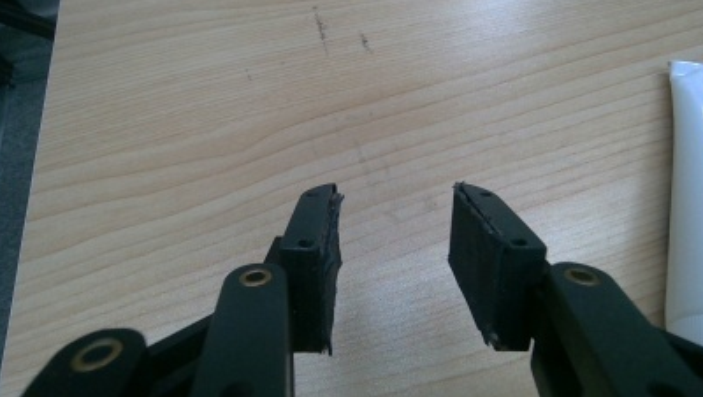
So how far away from us is pixel (403, 280) in this picture?
(A) 22.1 centimeters (B) 14.2 centimeters
B
At what distance from the camera does pixel (65, 144) appear?
(A) 18.5 centimeters (B) 8.7 centimeters (C) 4.1 centimeters (D) 1.9 centimeters
A
How far is pixel (157, 127) from me, looking through this camera?
(A) 136.7 centimeters (B) 70.3 centimeters (C) 36.1 centimeters (D) 18.6 centimeters
D
which is deeper pixel (369, 166) or pixel (477, 57)
(A) pixel (477, 57) (B) pixel (369, 166)
A
What's nearer the camera in this picture, pixel (401, 260) or pixel (136, 201)?
(A) pixel (136, 201) (B) pixel (401, 260)
B
